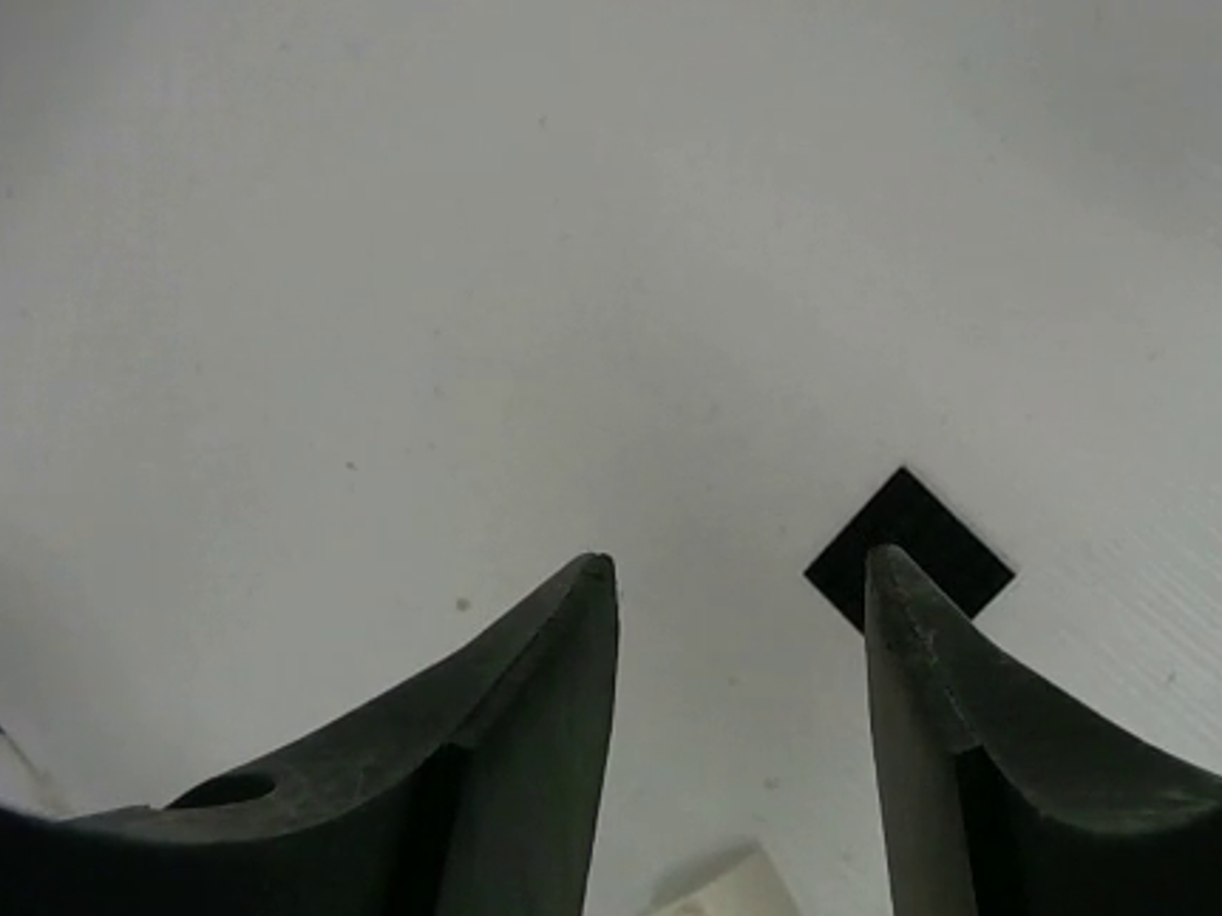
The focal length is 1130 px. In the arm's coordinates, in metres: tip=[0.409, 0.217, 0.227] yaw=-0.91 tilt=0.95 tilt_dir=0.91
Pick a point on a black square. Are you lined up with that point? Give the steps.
Black square: at (903, 517)
Spot straight below the gripper: (984, 517)
Gap right in the picture ≈ -0.025 m
Gap up in the picture ≈ 0.000 m
Picture right, in the arm's axes = (cos(yaw), sin(yaw)) = (cos(-0.91), sin(-0.91)) = (0.614, -0.790)
Picture up, in the arm's axes = (-sin(yaw), cos(yaw)) = (0.790, 0.614)
Move = gap right * picture right + gap up * picture up = -0.025 * (0.614, -0.790) + 0.000 * (0.790, 0.614) = (-0.015, 0.020) m
Goal = tip + move = (0.409, 0.217) + (-0.015, 0.020) = (0.394, 0.237) m
Length of the move = sqrt((-0.015)^2 + 0.020^2) = 0.025 m
Lined up (within 0.02 m)? 0.025 >= 0.02, so no
